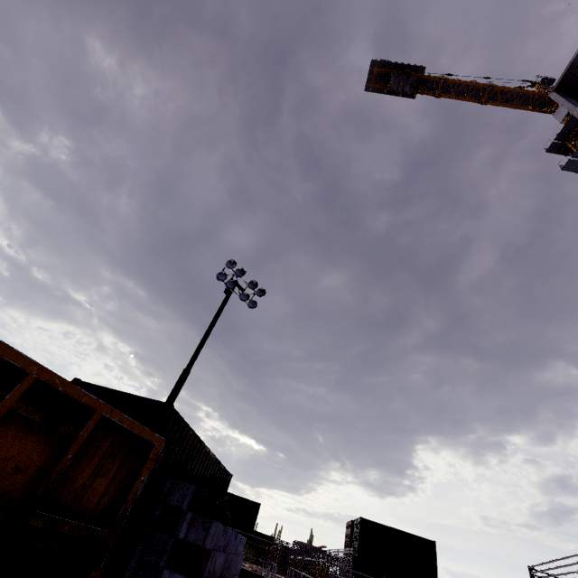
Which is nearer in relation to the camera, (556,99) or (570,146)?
(556,99)

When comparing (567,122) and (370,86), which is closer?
(567,122)

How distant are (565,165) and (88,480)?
40.6 m

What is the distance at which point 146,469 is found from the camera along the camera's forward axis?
362 cm

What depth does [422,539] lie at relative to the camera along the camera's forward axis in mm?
23438

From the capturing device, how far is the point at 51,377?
289 cm

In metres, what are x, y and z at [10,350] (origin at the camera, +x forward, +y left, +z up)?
(2.65, 2.56, -0.57)

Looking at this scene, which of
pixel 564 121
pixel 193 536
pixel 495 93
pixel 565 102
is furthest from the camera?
pixel 495 93

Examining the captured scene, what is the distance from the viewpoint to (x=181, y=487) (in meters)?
5.47

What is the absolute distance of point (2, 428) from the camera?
259cm

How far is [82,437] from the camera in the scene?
3070 mm

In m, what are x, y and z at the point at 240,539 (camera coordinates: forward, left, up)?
(7.25, 1.21, -6.28)

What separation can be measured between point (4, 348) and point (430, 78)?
46.4 m

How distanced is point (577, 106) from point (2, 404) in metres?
23.7

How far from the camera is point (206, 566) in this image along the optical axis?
4.77 m

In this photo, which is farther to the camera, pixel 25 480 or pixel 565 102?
pixel 565 102

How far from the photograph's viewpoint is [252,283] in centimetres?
1608

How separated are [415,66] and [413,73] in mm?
739

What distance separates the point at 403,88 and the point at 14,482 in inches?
1760

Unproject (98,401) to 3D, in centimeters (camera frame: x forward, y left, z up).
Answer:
(324, 213, -126)

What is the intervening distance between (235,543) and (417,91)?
4630 cm

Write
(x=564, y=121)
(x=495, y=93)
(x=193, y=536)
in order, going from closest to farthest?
(x=193, y=536) < (x=564, y=121) < (x=495, y=93)

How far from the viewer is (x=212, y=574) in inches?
203
